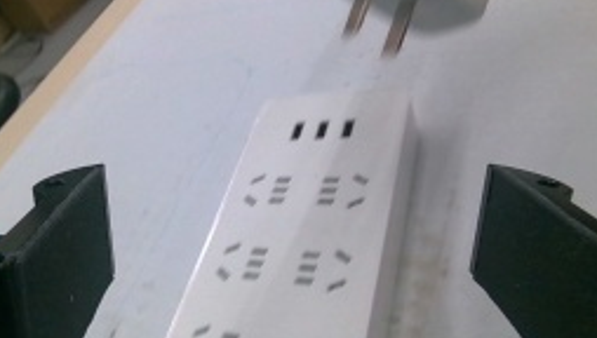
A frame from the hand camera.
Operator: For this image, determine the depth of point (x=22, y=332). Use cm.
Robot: 6.8
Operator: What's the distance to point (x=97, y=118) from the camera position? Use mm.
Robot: 409
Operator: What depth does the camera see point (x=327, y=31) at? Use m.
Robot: 0.385
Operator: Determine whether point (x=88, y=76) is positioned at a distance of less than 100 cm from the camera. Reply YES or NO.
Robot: YES
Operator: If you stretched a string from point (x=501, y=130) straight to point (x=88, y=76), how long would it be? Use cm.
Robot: 36.1
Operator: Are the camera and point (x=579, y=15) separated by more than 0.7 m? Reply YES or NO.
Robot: NO
